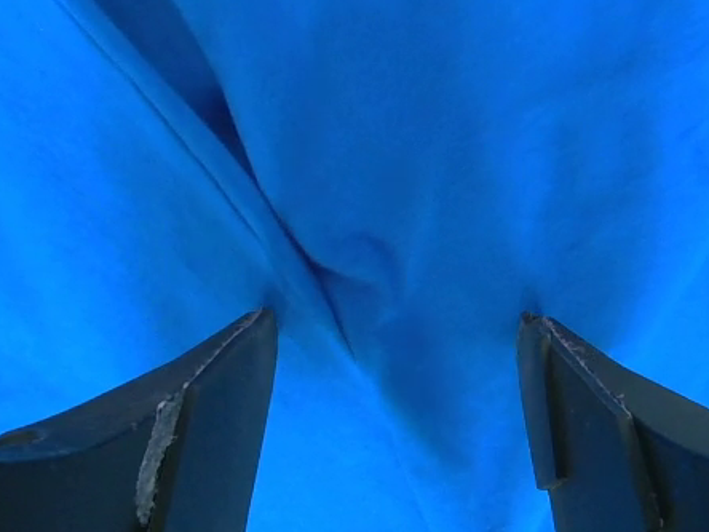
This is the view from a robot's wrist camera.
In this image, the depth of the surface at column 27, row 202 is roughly 5.4 in.
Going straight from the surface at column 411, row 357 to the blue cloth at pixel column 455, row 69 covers 2.7 in.
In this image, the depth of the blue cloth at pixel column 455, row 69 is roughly 5.2 in.
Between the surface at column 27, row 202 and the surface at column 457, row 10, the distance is 3.9 in.
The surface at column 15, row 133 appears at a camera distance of 5.2 in.
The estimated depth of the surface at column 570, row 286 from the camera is 5.9 in.
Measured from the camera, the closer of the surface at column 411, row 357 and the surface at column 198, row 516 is the surface at column 198, row 516.
